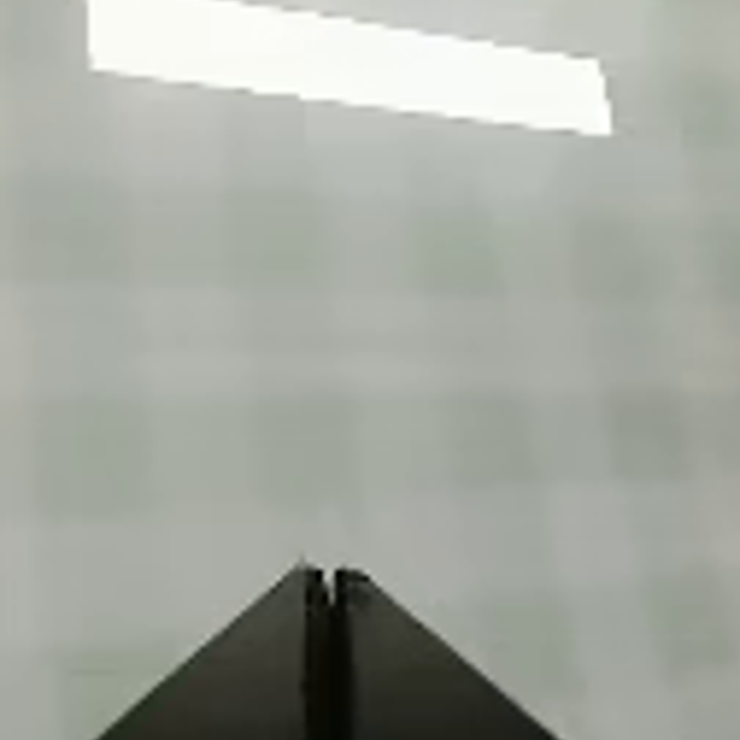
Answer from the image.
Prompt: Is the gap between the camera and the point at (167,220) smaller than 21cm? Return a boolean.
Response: False

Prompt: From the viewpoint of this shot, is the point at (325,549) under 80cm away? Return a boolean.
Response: True

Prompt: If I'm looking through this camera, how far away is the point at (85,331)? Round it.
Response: Approx. 45cm

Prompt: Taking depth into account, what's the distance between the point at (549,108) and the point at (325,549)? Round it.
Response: Approx. 22cm

